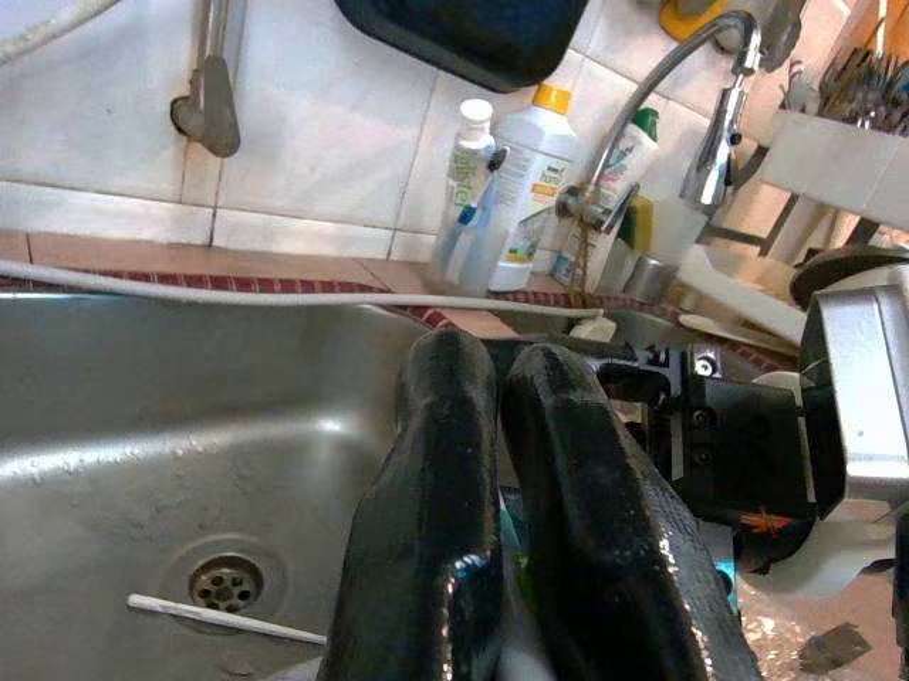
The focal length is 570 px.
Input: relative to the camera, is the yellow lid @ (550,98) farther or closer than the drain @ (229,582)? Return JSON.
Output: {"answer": "farther"}
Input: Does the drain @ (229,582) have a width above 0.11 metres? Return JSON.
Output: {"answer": false}
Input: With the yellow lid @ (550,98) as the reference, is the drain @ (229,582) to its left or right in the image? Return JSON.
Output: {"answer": "left"}
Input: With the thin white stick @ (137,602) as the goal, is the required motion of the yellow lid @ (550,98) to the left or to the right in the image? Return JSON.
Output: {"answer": "left"}
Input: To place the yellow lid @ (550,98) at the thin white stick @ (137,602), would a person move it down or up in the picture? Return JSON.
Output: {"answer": "down"}
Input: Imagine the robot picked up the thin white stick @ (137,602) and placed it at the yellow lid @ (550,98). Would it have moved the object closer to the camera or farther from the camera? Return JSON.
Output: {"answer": "farther"}
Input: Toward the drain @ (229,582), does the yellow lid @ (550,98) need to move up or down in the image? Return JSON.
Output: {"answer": "down"}
